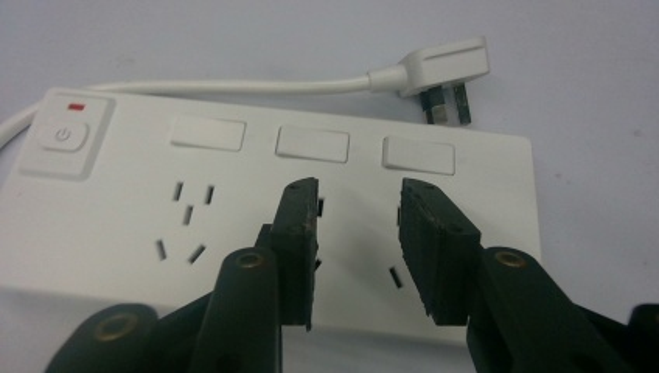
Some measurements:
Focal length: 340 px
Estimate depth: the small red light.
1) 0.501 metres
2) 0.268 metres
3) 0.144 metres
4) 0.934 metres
3

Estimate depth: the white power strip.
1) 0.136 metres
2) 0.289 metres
1

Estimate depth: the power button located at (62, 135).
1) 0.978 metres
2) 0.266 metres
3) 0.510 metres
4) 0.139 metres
4

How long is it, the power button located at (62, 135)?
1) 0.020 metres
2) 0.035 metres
1

